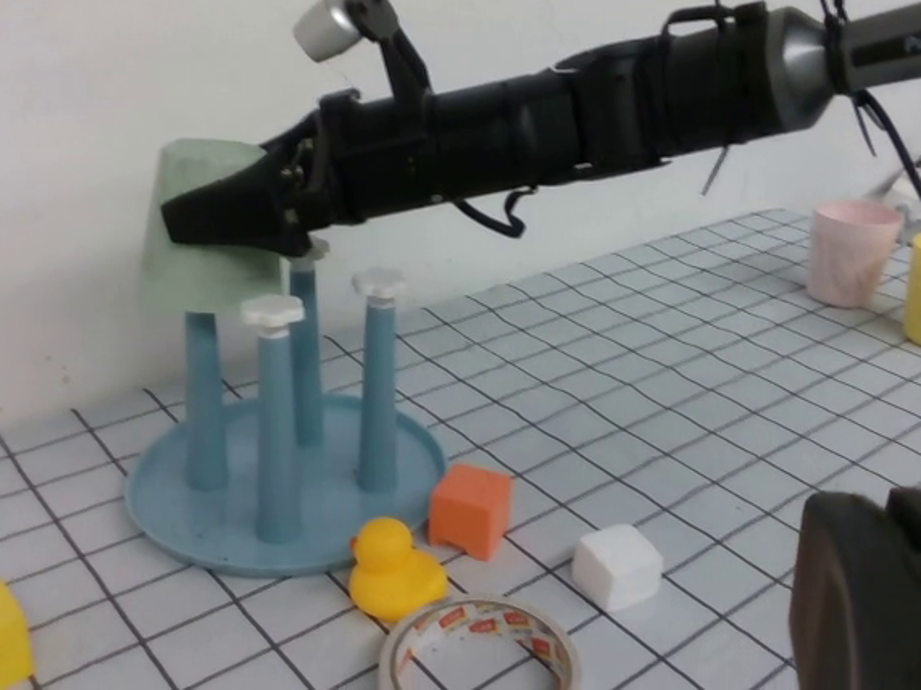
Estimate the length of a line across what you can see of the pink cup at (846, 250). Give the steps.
Real size: about 7.4 cm
Edge pixels: (812, 239), (887, 264)
Apparent size = sqrt((887 - 812)^2 + (264 - 239)^2) = 79 px
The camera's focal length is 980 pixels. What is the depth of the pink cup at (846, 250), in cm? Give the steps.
Distance from the camera = focal length * real size / apparent size = 980 * 7.4 / 79 = 91.8 cm
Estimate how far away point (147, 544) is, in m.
0.56
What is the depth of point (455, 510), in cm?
56.2
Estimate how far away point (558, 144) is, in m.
0.47
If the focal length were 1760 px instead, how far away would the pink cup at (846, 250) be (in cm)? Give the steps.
Distance from the camera = focal length * real size / apparent size = 1760 * 7.4 / 79 = 164.9 cm
